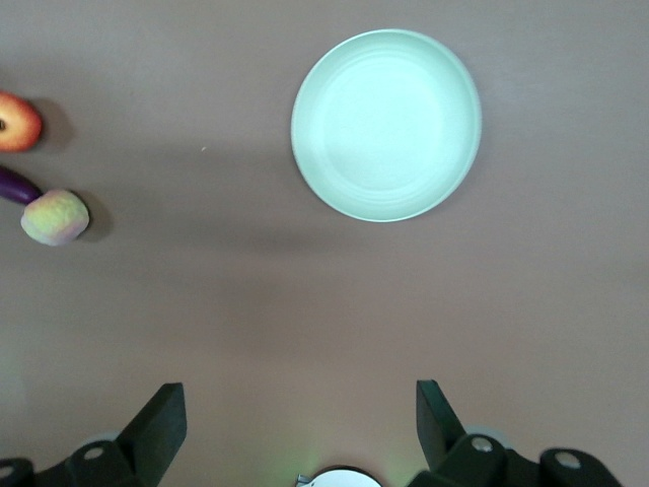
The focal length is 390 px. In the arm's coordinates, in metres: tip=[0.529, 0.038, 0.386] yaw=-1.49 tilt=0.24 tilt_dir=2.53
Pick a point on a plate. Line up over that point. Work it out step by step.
Plate: at (386, 122)
Spot straight below the gripper: (359, 207)
Error right in the image ≈ 0.033 m
Error up in the image ≈ 0.107 m
Image right, in the arm's axes = (cos(yaw), sin(yaw)) = (cos(-1.49), sin(-1.49)) = (0.081, -0.997)
Image up, in the arm's axes = (-sin(yaw), cos(yaw)) = (0.997, 0.081)
Move = error right × image right + error up × image up = 0.033 × (0.081, -0.997) + 0.107 × (0.997, 0.081) = (0.109, -0.024) m
Goal = tip + move = (0.529, 0.038) + (0.109, -0.024) = (0.638, 0.014) m
Distance to move = √(0.109² + (-0.024)²) = 0.112 m
Lined up before the move (within 0.02 m)? 0.112 ≥ 0.02, so no
